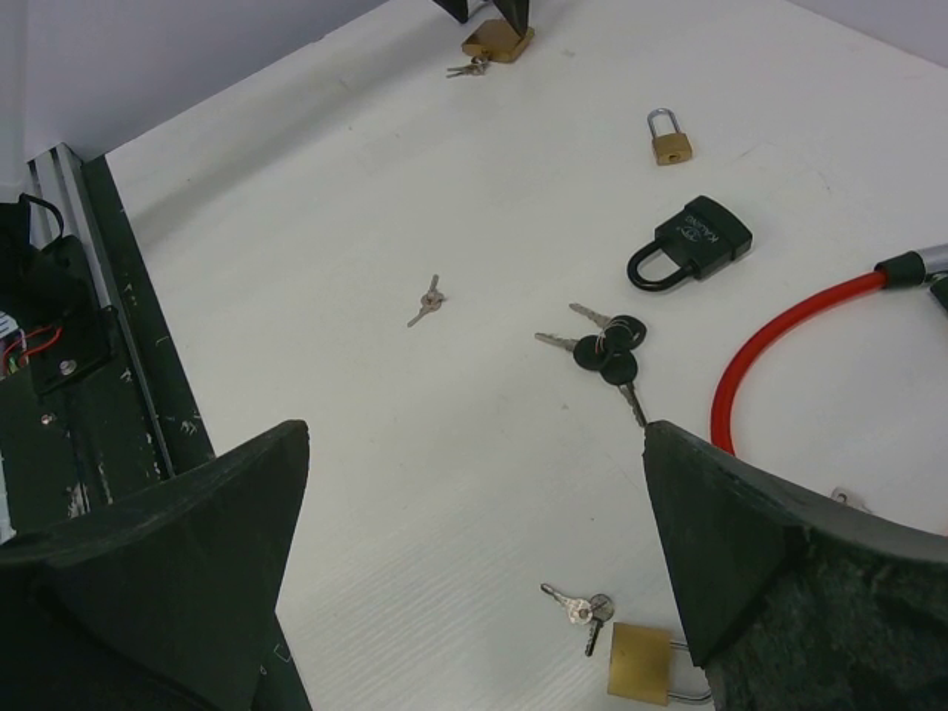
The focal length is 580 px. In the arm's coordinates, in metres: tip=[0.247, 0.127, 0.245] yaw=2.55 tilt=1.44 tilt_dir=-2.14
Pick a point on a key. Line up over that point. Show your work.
Key: pixel (603, 608)
Where the gripper would land: (557, 601)
Offset right in the picture ≈ 0.026 m
Offset up in the picture ≈ -0.005 m
Picture right, in the arm's axes = (cos(yaw), sin(yaw)) = (cos(2.55), sin(2.55)) = (-0.830, 0.558)
Picture up, in the arm's axes = (-sin(yaw), cos(yaw)) = (-0.558, -0.830)
Move = offset right * picture right + offset up * picture up = 0.026 * (-0.830, 0.558) + (-0.005) * (-0.558, -0.830) = (-0.019, 0.019) m
Target = tip + move = (0.247, 0.127) + (-0.019, 0.019) = (0.228, 0.146) m
Distance to move = sqrt((-0.019)^2 + 0.019^2) = 0.027 m
Already lined up (within 0.02 m)? 0.027 >= 0.02, so no
